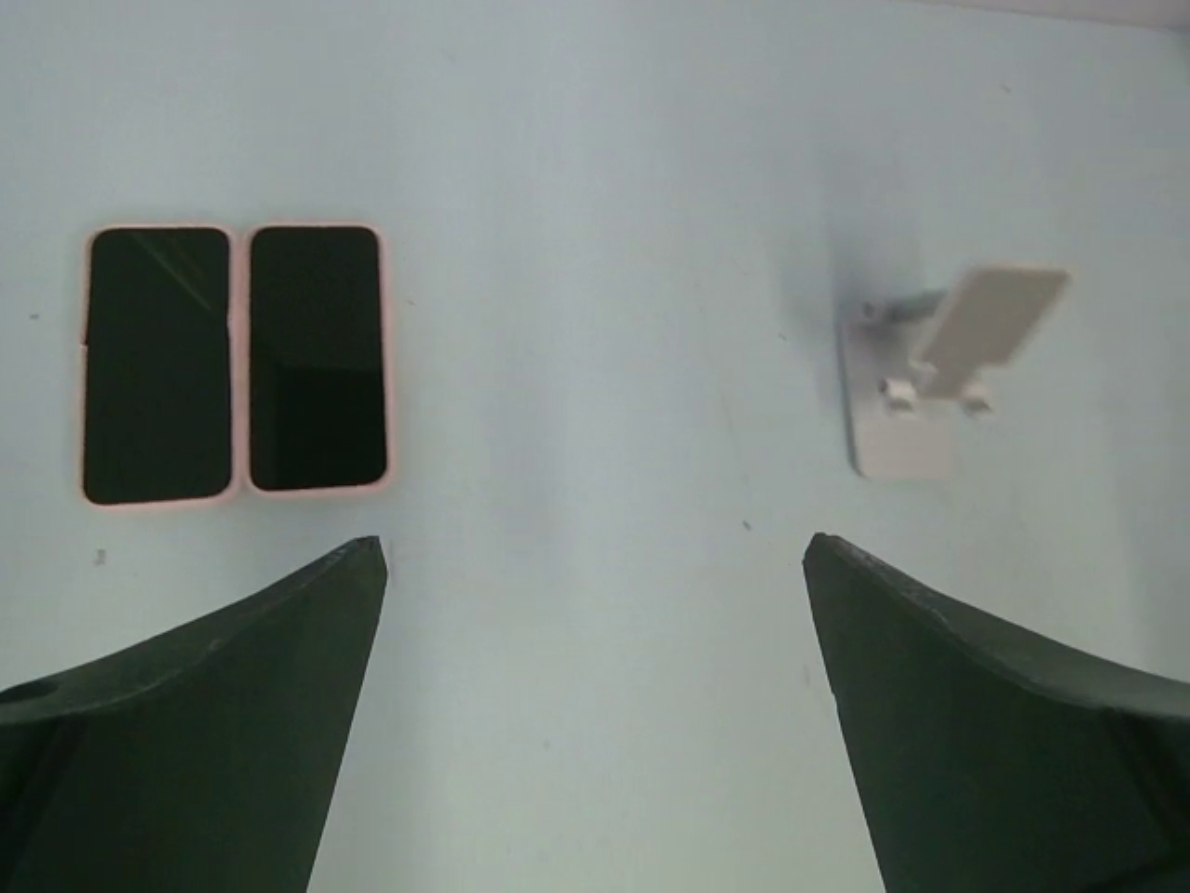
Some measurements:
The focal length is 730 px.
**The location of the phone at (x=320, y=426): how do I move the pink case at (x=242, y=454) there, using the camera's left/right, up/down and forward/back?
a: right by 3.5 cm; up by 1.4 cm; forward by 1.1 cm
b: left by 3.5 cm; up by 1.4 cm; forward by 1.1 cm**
a

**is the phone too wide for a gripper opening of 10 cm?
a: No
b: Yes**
a

